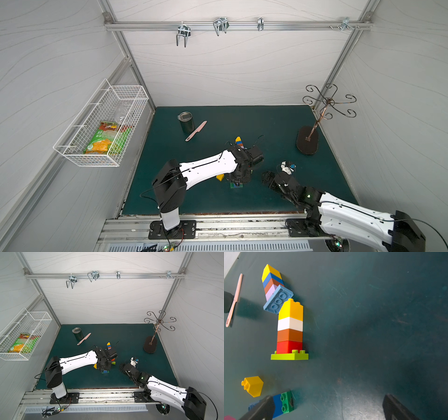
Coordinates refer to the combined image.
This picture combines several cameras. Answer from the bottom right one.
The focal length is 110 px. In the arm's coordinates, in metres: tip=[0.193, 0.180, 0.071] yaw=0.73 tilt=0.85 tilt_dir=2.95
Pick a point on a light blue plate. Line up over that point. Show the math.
Light blue plate: pixel (278, 299)
Where the gripper would land: (354, 388)
Error right in the picture ≈ -0.159 m
Error up in the picture ≈ 0.154 m
Picture right, in the arm's axes = (cos(yaw), sin(yaw)) = (cos(0.73), sin(0.73)) = (0.745, 0.667)
Picture up, in the arm's axes = (-sin(yaw), cos(yaw)) = (-0.667, 0.745)
Move = error right · picture right + error up · picture up = -0.159 · (0.745, 0.667) + 0.154 · (-0.667, 0.745) = (-0.221, 0.009) m
Goal = tip + move = (0.193, 0.180) + (-0.221, 0.009) = (-0.028, 0.189) m
Distance to move = √((-0.221)² + 0.009²) = 0.221 m
Lined up already (within 0.02 m)? 0.221 ≥ 0.02, so no
